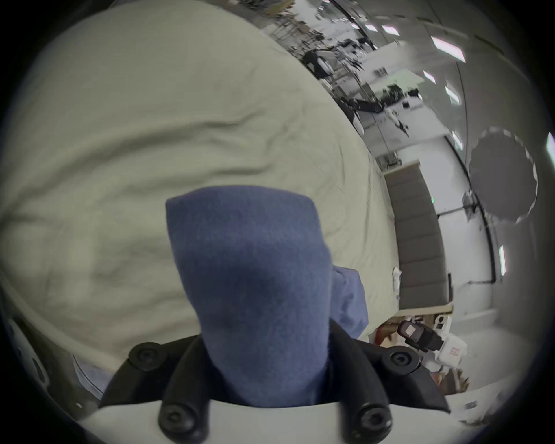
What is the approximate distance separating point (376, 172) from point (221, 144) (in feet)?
3.651

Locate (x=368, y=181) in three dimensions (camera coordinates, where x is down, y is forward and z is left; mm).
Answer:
(-193, 667, -420)

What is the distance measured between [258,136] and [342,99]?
2754 mm

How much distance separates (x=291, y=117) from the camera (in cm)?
31.9

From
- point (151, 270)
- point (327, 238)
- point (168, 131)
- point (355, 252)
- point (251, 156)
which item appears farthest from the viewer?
point (355, 252)

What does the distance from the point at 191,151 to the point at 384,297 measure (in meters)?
0.740

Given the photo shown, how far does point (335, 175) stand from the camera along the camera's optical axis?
395 mm

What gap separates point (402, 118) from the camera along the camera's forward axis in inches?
85.81

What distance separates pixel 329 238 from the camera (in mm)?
304

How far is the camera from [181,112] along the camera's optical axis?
0.145 metres

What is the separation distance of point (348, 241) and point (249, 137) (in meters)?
0.301

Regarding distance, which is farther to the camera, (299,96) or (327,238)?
(299,96)

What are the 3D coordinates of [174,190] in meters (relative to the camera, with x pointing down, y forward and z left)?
(-0.031, 0.135, 0.098)

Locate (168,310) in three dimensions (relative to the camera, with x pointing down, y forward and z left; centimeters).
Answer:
(7.7, 11.0, 9.6)

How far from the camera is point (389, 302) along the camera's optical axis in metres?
0.587

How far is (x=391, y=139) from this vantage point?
229.9 centimetres

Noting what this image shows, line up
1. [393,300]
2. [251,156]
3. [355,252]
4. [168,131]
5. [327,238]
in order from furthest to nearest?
[393,300] > [355,252] > [327,238] > [251,156] > [168,131]

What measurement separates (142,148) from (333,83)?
14.534ft

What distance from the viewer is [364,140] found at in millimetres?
2833

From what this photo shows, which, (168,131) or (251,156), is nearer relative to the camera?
(168,131)

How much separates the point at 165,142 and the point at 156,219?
81mm

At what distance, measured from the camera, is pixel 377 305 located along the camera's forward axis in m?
0.452

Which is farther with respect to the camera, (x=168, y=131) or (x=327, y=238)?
(x=327, y=238)
